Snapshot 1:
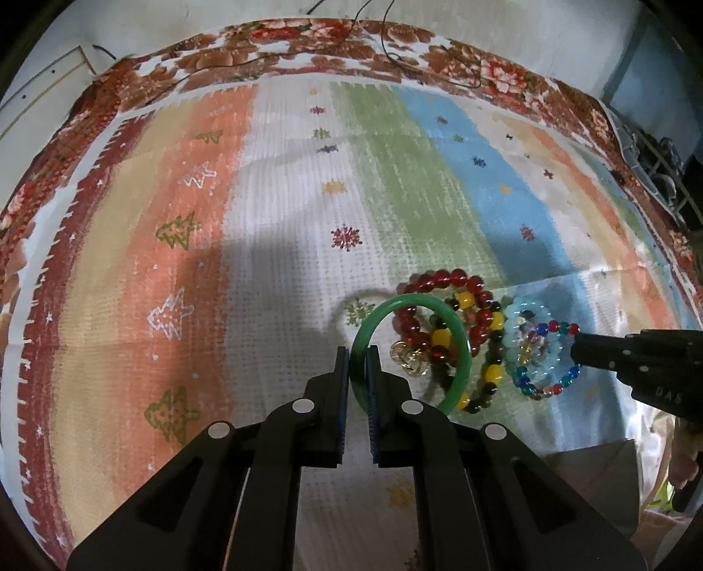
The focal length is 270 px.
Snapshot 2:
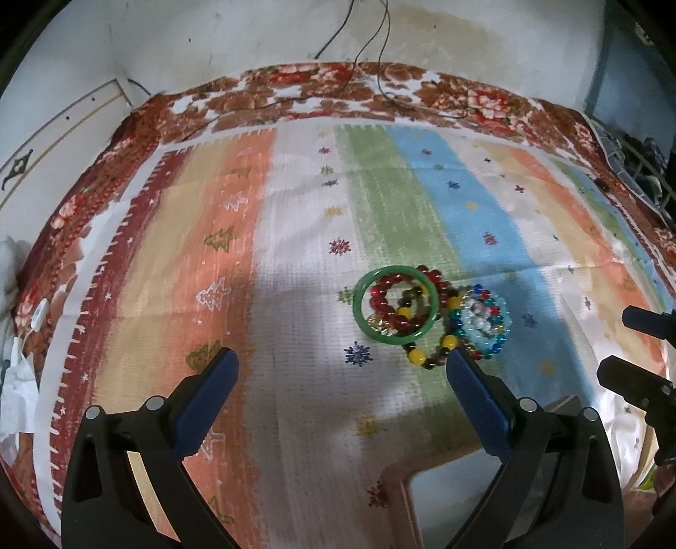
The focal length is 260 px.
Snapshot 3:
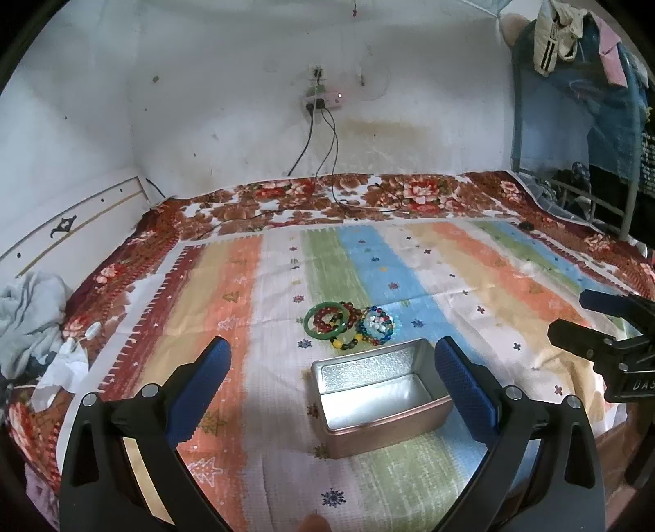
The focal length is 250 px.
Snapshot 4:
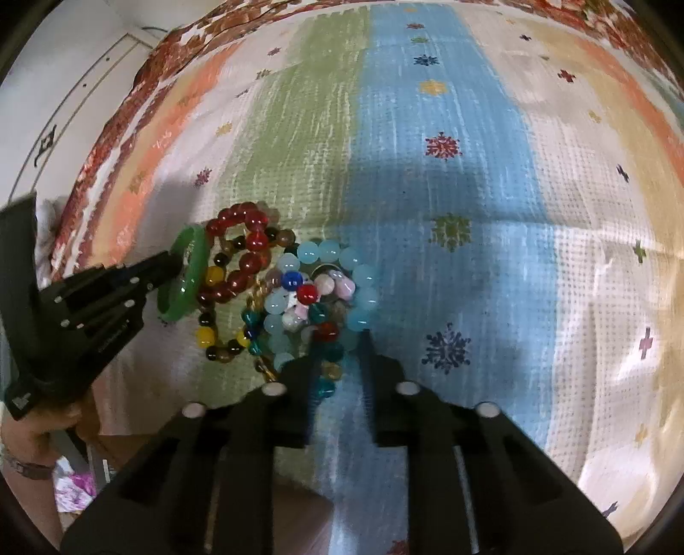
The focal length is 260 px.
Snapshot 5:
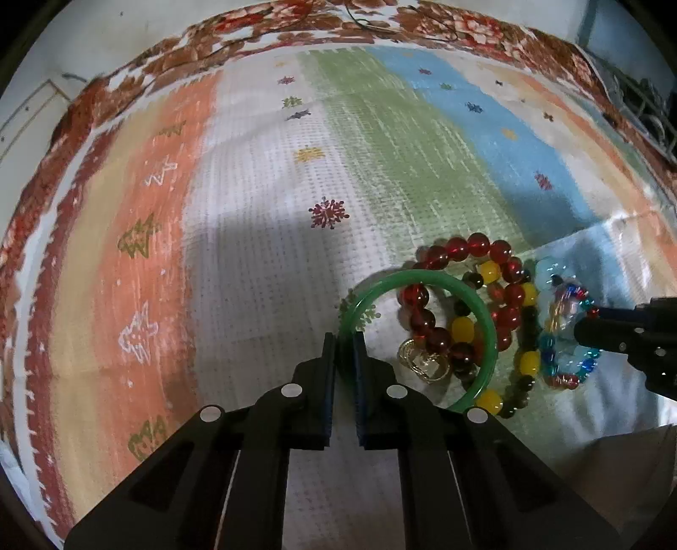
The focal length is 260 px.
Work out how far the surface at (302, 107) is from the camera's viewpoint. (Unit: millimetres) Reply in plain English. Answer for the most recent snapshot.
Looks like 206mm.
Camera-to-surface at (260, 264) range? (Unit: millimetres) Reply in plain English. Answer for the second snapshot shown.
Close to 257mm.
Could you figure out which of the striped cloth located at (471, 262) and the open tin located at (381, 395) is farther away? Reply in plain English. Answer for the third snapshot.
The striped cloth sits farther back.
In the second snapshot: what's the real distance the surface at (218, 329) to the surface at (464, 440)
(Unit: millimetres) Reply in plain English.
233mm
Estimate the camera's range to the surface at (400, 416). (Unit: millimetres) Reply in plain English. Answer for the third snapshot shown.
The depth is 195mm.
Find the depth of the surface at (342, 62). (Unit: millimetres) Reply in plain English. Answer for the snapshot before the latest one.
193mm or so.
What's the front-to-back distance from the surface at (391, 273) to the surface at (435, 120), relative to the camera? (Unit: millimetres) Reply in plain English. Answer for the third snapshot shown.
The surface at (435, 120) sits 514mm further back.
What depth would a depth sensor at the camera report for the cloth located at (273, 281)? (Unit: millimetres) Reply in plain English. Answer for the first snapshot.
Roughly 175mm from the viewpoint.
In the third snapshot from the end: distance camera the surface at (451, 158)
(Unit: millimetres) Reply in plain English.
I'd estimate 1161mm.
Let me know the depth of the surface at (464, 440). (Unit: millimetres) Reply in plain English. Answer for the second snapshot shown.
The camera is 163mm from the surface at (464, 440).
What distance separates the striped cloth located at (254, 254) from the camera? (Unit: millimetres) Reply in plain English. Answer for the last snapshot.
I'd say 138mm.
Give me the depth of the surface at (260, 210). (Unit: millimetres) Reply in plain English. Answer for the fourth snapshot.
163mm.
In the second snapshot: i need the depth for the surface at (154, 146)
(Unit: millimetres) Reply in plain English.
452mm.
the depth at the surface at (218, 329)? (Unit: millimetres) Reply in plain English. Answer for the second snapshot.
I'd say 213mm.
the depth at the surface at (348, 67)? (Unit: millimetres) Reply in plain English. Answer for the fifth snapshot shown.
I'd say 255mm.
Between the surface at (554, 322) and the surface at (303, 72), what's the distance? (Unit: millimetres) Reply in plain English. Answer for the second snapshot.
Close to 943mm.
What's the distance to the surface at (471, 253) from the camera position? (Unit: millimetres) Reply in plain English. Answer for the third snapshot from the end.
The depth is 613mm.
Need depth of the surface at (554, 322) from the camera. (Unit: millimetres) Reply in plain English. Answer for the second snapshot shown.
It's about 224mm away.
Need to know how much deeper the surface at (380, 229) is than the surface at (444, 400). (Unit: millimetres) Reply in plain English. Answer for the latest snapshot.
About 38mm further away.
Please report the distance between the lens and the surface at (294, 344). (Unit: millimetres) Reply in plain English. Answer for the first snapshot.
It's roughly 158mm from the lens.
